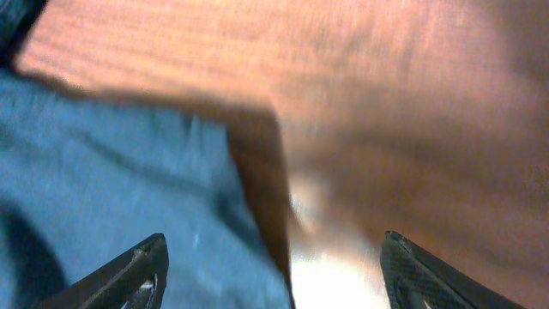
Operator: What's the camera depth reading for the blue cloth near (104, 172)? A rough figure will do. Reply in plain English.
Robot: 7 inches from the camera.
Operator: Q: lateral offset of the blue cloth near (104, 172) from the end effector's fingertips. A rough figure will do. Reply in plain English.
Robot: Close to 4 inches left.
